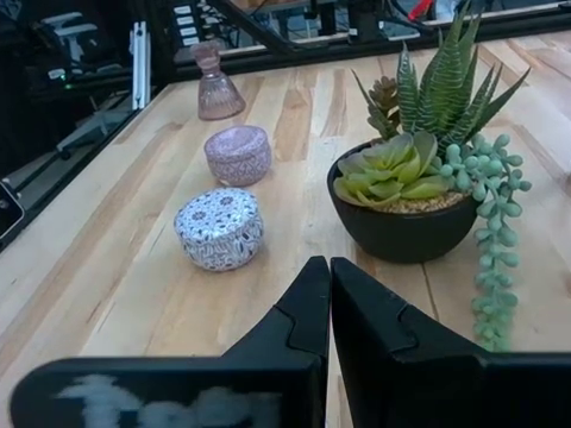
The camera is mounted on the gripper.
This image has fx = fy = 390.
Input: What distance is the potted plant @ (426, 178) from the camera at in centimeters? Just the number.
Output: 21.8
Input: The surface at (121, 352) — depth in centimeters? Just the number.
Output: 24.5
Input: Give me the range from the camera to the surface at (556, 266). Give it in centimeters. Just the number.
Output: 23.7
